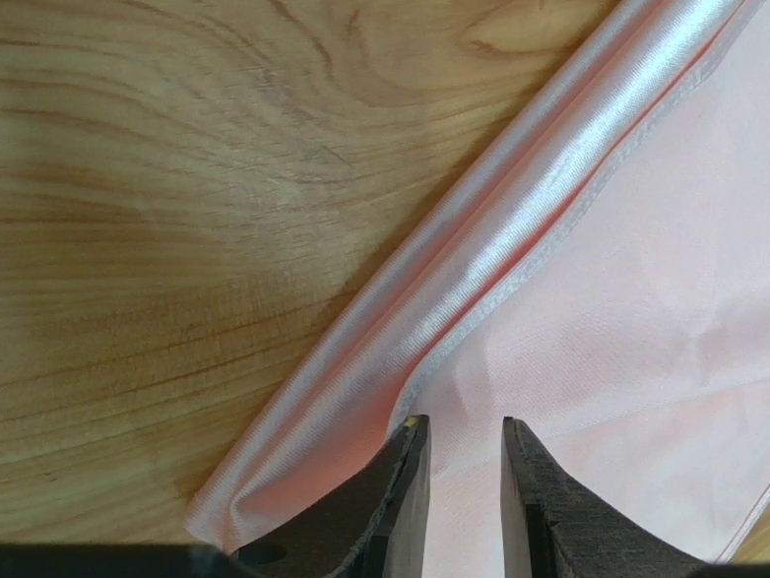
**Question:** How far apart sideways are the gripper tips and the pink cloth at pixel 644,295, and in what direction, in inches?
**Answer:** 2.2 to the right

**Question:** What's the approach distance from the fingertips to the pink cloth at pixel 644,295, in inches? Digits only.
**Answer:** 2.5

